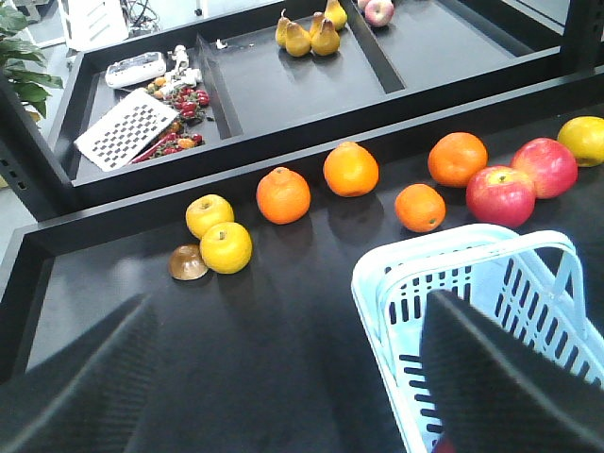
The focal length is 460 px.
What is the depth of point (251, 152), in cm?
91.6
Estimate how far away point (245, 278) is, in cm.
72.7
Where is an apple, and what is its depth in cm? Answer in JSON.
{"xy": [550, 164], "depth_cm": 67.9}
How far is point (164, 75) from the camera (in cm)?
127.4
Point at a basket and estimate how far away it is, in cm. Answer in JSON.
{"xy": [444, 257], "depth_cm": 38.8}
